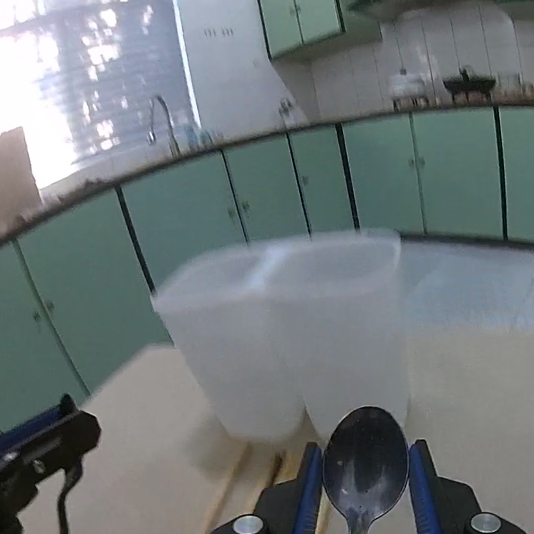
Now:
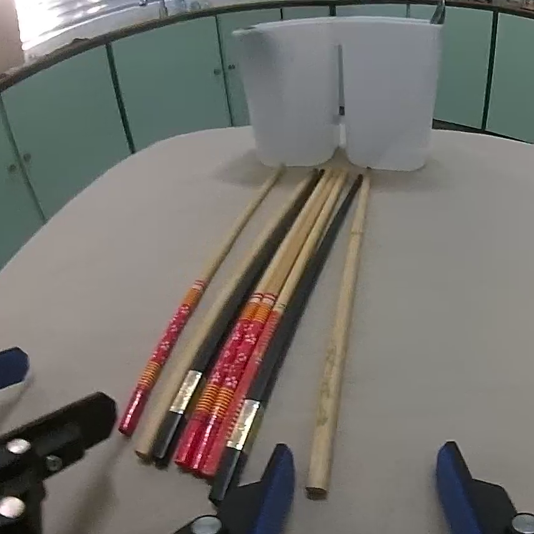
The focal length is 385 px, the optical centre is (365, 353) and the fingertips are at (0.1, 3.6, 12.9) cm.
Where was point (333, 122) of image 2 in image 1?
[291, 391]
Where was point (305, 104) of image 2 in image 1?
[255, 380]
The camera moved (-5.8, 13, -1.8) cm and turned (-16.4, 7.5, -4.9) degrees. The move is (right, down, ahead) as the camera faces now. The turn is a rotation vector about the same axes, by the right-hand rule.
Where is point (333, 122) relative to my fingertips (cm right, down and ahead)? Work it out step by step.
Same point in image 1: (291, 391)
Lens distortion: too large to triangulate
Estimated depth ≈ 25.9 cm
Right of the camera ≈ -2.5 cm
Down from the camera ≈ -18.0 cm
From the fingertips = (right, down, depth) − fingertips = (-2.5, -18.0, 25.9) − (0.1, 3.6, 12.9) = (-2.6, -21.6, 13.0) cm
Would closing now pinch that exact spot? no
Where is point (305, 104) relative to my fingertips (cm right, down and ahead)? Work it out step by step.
Same point in image 1: (255, 380)
Lens distortion: too large to triangulate
Estimated depth ≈ 23.8 cm
Right of the camera ≈ -4.4 cm
Down from the camera ≈ -18.4 cm
From the fingertips = (right, down, depth) − fingertips = (-4.4, -18.4, 23.8) − (0.1, 3.6, 12.9) = (-4.5, -22.0, 10.9) cm
Would closing now pinch that exact spot? no
